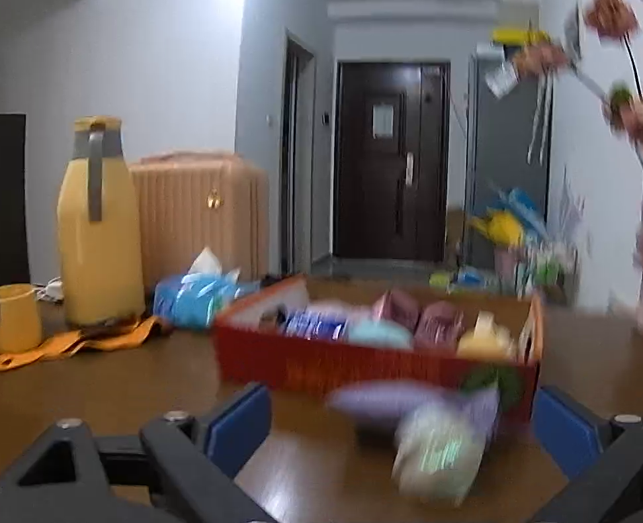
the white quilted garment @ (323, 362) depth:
No white quilted garment in this image
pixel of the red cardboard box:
(337, 367)
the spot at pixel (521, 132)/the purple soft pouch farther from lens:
The spot at pixel (521, 132)
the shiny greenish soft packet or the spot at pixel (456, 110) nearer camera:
The shiny greenish soft packet
